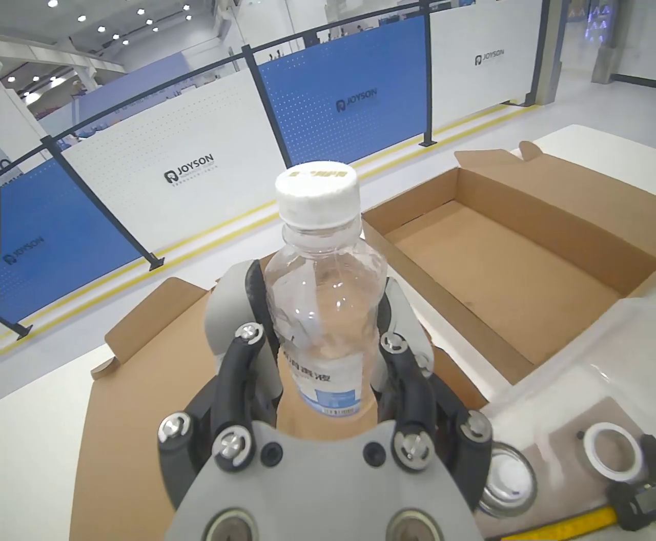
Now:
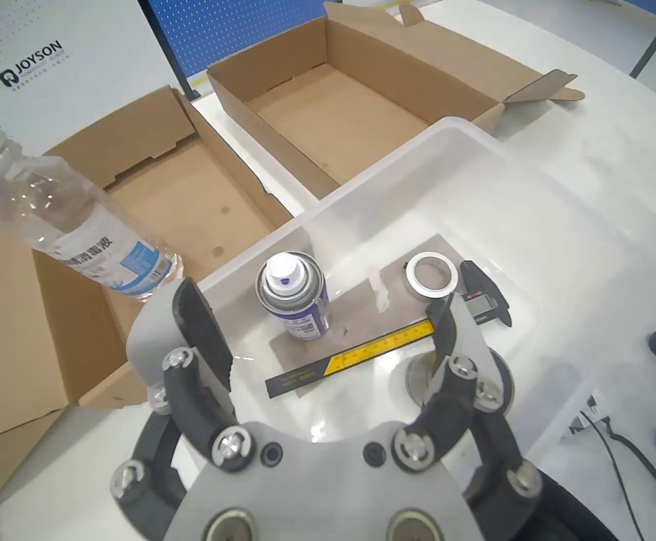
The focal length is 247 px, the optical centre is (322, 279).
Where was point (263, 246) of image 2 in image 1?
hidden
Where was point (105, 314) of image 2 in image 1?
hidden
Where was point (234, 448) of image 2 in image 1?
on the gripper
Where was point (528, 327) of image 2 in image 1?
out of view
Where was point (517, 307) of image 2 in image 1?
out of view
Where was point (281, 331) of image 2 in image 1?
hidden
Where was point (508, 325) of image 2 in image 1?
out of view
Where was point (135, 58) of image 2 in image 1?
[263, 173]
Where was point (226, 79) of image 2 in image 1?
[372, 220]
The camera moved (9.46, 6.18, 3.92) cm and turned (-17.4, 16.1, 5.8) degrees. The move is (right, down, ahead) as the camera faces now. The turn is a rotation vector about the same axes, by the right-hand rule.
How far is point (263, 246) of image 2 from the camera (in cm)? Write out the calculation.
In image 1: hidden, so can't triangulate
Depth: about 17.0 cm
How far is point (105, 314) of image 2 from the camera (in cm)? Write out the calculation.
In image 1: hidden, so can't triangulate
Depth: about 24.5 cm
